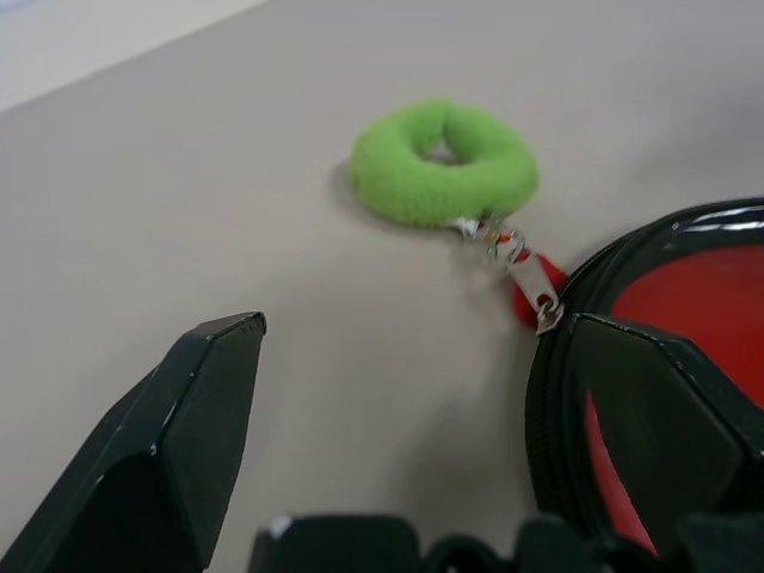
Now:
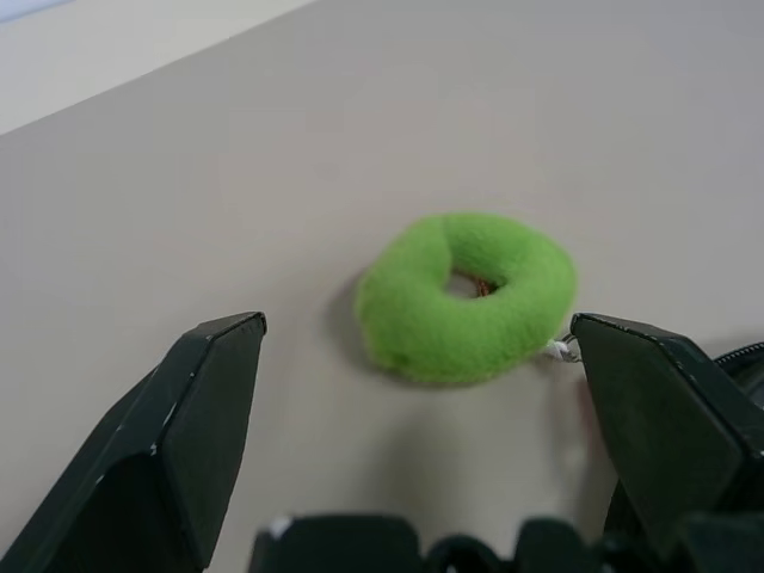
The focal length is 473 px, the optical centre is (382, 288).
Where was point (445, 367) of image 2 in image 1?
moved
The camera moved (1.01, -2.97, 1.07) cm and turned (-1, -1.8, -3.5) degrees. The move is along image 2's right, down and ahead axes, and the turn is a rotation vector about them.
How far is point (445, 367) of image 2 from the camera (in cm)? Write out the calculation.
Same point in image 1: it moved, so can't triangulate
Depth by eye ≈ 12.8 cm
